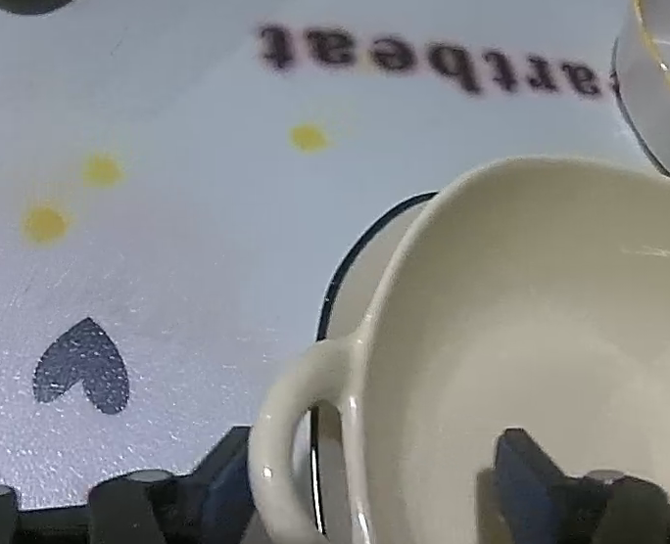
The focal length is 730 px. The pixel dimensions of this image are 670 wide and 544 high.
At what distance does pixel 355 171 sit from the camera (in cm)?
24.8

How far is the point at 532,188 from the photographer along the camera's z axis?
0.609 feet

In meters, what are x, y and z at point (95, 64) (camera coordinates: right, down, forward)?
(-0.084, -0.072, 0.241)

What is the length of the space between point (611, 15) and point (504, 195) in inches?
8.47

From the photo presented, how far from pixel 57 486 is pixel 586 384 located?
14.9cm

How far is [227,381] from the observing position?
7.97 inches

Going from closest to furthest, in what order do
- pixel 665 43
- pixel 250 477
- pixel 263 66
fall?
1. pixel 250 477
2. pixel 263 66
3. pixel 665 43

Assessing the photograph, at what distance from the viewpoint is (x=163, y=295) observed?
209 millimetres

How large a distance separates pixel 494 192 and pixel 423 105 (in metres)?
0.101

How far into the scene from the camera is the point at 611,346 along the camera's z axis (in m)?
0.204

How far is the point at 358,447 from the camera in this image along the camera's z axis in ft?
0.465

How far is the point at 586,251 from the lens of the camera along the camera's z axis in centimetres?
19.6

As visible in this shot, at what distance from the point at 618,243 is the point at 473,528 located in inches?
3.47

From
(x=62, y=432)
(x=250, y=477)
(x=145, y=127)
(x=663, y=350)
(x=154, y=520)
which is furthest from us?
(x=145, y=127)

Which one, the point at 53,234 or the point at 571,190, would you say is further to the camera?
the point at 53,234

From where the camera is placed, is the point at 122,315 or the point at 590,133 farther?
the point at 590,133

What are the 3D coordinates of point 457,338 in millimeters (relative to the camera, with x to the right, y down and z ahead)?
(32, 17, 192)

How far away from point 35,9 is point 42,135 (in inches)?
2.38

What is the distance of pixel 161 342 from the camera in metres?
0.202

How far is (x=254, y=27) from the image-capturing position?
26.8 centimetres

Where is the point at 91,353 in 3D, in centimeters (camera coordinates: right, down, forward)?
(-6.7, 2.2, 19.5)

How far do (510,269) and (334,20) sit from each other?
142mm
